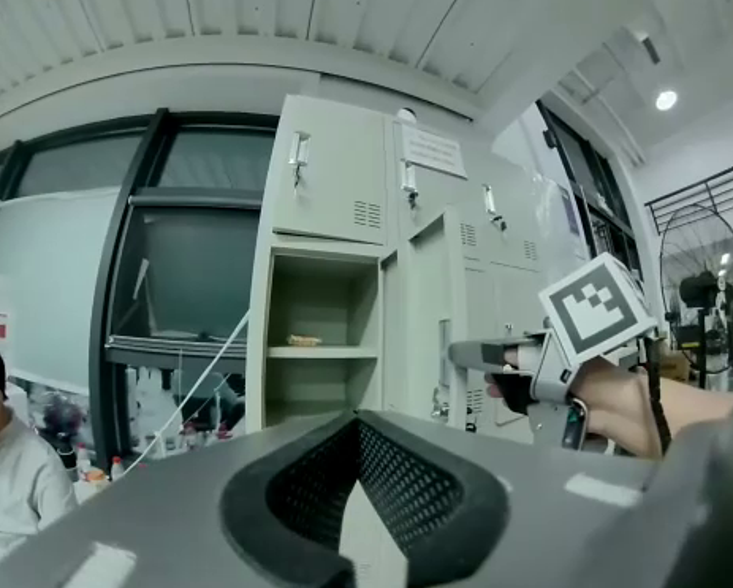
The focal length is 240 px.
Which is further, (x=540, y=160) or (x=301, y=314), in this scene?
(x=540, y=160)

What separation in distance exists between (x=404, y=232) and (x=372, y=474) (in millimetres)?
548

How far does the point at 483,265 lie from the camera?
64.0 cm

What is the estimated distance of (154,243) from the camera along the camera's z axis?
1.068 meters

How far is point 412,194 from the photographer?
1.883ft

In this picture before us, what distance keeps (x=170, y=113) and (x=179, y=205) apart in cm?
79.0

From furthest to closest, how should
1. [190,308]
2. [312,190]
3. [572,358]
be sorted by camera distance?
[190,308] > [312,190] > [572,358]

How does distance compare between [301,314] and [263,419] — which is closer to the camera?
[263,419]

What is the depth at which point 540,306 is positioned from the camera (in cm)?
69.6

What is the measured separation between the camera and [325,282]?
35.75 inches

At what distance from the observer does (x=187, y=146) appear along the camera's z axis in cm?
122.7

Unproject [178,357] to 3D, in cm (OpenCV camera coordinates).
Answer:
(-88.4, 29.3, 92.4)

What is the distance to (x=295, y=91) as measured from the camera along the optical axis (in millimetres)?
1167

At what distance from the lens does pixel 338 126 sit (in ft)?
1.868

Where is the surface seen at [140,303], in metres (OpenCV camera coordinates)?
(-1.287, 0.045, 1.050)

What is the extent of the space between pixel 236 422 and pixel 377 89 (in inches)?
88.18

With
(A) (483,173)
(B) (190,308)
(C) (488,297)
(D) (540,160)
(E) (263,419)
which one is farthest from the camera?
(D) (540,160)

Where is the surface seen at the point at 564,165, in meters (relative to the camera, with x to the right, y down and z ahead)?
(2.523, -1.654, 2.348)

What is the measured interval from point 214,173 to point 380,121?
1.211m

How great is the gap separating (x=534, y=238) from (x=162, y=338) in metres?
1.846

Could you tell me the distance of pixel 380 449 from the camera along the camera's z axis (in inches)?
3.44

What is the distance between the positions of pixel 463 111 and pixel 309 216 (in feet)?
5.430

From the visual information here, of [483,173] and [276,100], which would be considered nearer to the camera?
[483,173]
